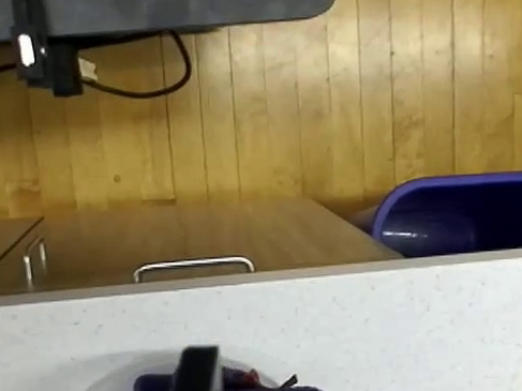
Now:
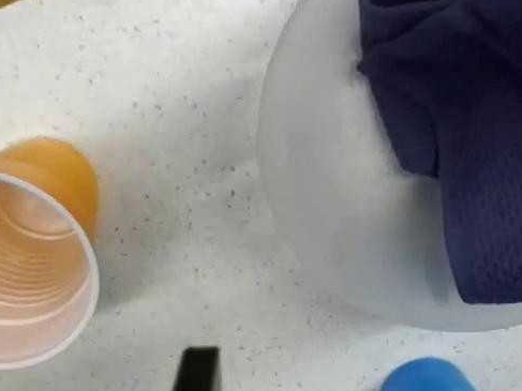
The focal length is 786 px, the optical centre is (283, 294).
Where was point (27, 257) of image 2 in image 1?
out of view
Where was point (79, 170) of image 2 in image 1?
out of view
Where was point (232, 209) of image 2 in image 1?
out of view
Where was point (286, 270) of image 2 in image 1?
out of view
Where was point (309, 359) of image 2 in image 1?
out of view
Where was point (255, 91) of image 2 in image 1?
out of view
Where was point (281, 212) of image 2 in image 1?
out of view
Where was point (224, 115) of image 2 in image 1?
out of view
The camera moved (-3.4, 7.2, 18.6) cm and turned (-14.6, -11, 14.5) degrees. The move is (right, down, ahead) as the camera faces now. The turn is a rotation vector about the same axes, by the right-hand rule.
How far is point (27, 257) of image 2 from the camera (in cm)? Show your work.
Same point in image 1: out of view, so can't triangulate
Depth ≈ 41.7 cm
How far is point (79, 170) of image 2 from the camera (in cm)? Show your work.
Same point in image 1: out of view, so can't triangulate
Depth ≈ 40.6 cm
